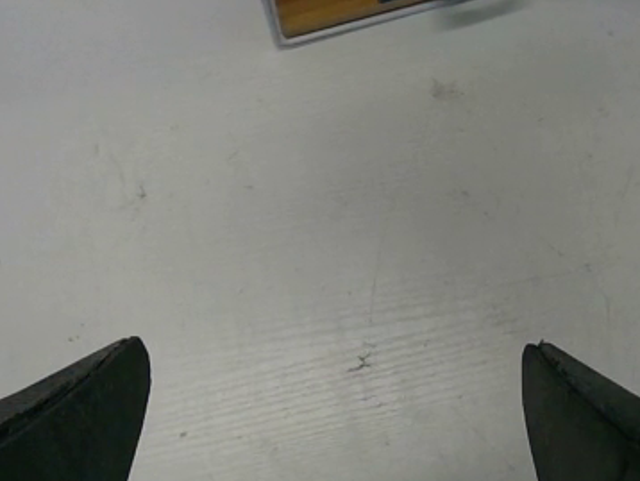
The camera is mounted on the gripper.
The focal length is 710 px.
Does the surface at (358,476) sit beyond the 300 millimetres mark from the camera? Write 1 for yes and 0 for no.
1
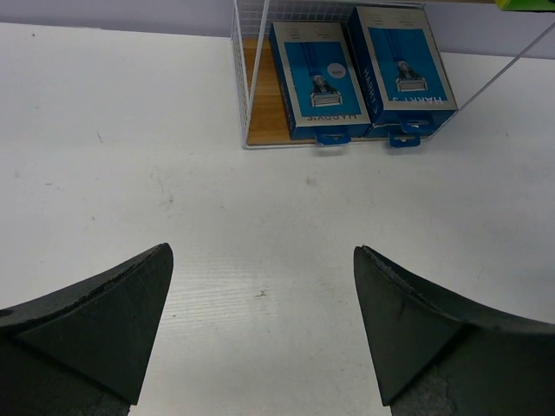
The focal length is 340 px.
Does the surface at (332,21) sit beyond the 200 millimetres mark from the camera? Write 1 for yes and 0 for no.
1
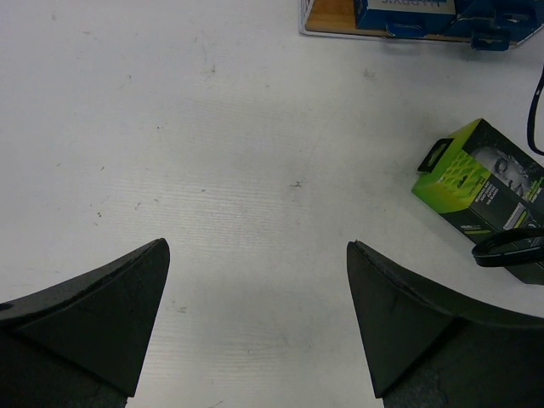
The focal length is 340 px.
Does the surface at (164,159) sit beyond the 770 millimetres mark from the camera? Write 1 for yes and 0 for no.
0
